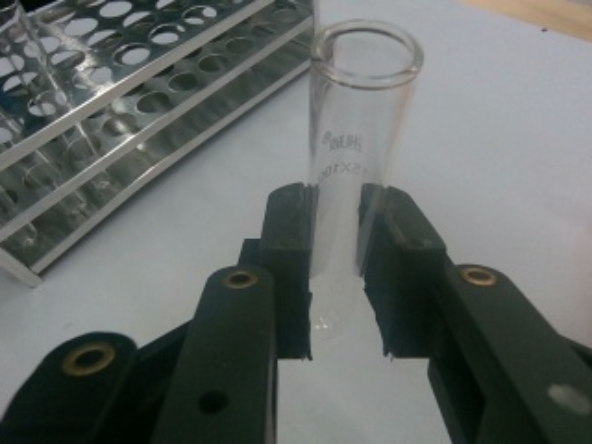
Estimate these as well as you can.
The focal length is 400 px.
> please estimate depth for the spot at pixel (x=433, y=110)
I'd say 10.6 inches.
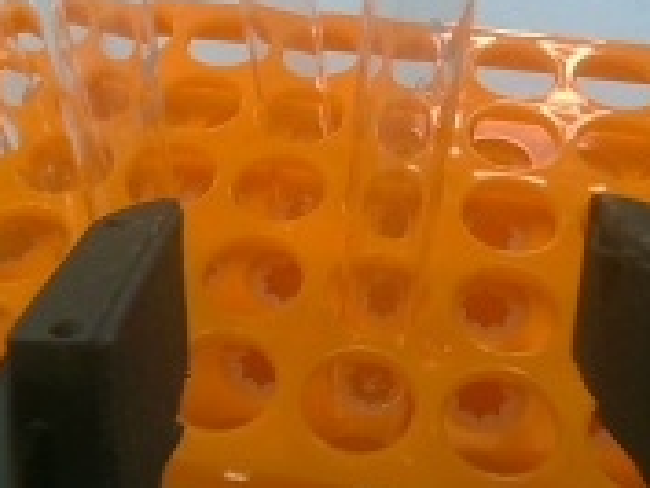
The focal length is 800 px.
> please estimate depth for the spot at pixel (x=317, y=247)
I'd say 5.8 inches.
